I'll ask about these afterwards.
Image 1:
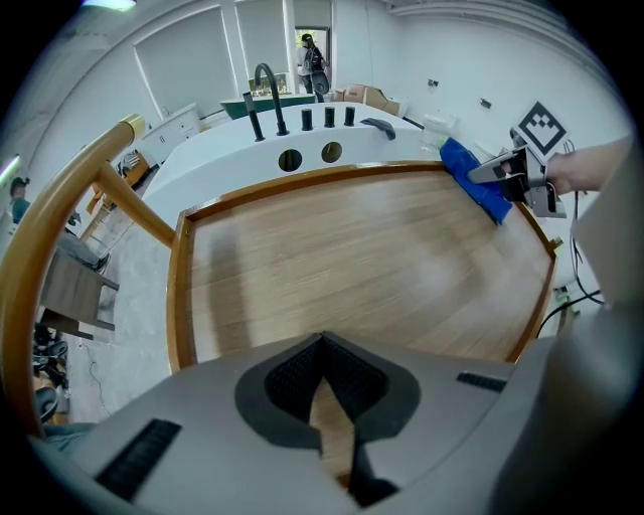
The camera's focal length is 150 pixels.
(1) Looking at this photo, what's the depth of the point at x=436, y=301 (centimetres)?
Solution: 12.1 cm
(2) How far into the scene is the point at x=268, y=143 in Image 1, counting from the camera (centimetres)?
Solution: 49.0 cm
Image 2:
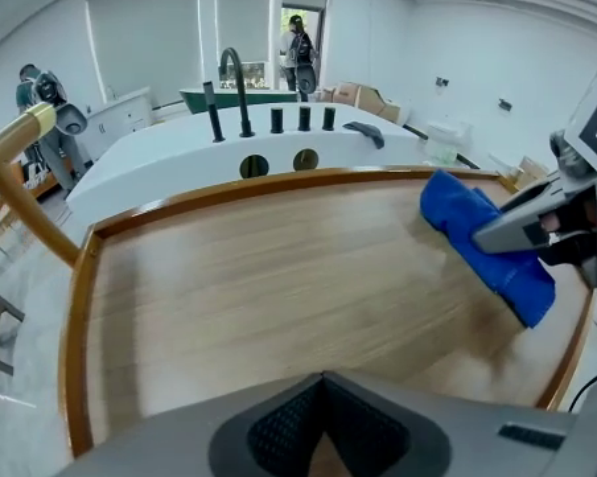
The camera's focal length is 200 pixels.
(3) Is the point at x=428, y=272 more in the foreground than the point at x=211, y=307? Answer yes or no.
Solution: no
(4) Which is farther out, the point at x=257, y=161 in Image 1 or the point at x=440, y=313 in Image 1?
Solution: the point at x=257, y=161 in Image 1
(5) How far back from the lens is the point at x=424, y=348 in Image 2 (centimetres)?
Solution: 10.3 cm
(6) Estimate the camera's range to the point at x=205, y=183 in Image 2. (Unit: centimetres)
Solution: 67.4 cm
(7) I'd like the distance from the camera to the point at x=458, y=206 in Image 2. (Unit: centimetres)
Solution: 15.1 cm
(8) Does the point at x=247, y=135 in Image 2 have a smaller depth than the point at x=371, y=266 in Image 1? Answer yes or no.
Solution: no
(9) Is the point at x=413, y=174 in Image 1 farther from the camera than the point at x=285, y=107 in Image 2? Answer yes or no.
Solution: no
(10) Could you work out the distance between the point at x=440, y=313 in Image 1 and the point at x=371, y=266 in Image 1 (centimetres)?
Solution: 8.5 cm
